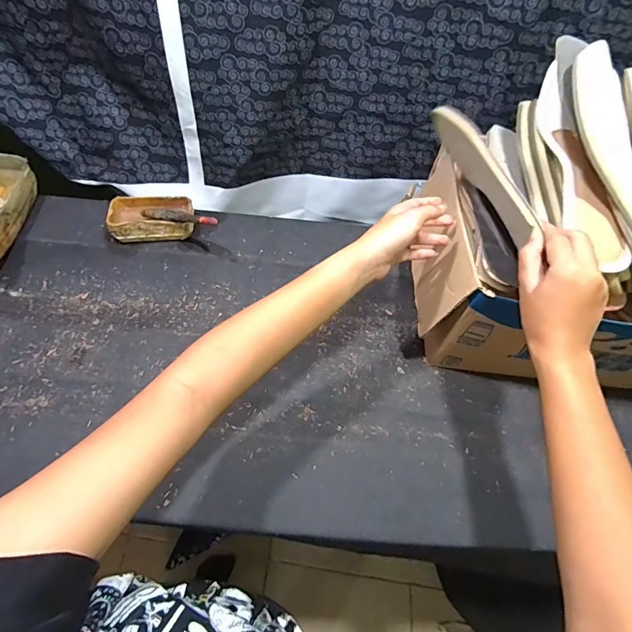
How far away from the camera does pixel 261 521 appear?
46.4 centimetres

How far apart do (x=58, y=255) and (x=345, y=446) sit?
1.709 feet

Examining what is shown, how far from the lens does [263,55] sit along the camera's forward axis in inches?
23.37

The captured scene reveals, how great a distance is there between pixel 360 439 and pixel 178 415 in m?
0.27

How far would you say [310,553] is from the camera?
3.898 ft

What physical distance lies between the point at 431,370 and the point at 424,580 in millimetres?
893

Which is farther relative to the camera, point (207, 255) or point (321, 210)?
point (321, 210)

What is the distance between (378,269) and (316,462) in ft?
0.80

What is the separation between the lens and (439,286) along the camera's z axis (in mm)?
512

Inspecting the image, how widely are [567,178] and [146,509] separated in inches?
22.49

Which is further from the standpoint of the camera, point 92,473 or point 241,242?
point 241,242

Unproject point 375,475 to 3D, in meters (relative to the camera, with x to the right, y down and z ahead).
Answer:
(0.067, 0.183, 0.503)

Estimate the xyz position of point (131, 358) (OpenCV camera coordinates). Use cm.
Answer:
(-24.8, 5.5, 53.4)

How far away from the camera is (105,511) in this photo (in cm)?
24.7

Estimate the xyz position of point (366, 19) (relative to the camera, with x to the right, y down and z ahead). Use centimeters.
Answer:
(7.3, -44.6, 58.9)

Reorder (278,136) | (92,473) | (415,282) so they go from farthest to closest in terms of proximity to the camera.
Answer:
(278,136), (415,282), (92,473)

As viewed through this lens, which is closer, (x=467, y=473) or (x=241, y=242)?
(x=467, y=473)

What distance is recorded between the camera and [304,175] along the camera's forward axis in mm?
810

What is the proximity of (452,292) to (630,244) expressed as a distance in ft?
0.55

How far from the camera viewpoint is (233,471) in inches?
19.03

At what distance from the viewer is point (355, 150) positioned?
76.5 centimetres

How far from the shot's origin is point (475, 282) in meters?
0.45

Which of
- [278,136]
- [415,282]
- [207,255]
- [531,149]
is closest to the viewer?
[531,149]
